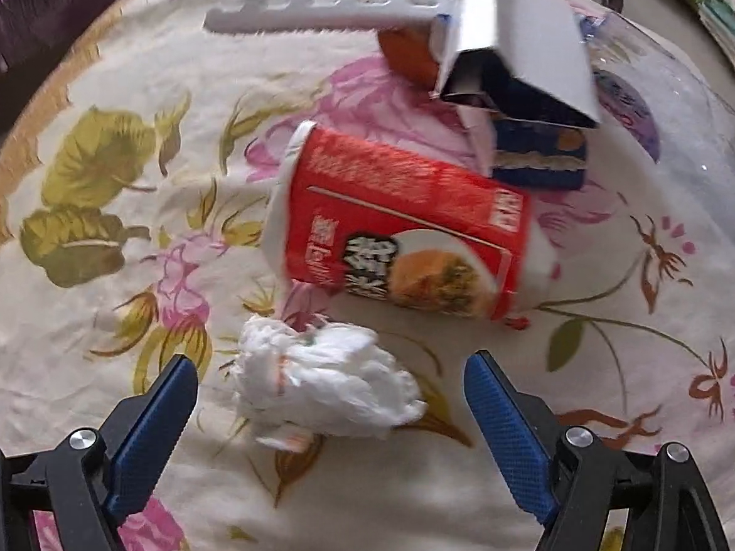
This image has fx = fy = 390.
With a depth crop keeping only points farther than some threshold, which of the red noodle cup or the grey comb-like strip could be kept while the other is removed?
The grey comb-like strip

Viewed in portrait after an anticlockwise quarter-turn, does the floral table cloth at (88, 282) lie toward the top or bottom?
Bottom

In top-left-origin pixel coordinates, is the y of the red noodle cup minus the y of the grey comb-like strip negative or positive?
Positive

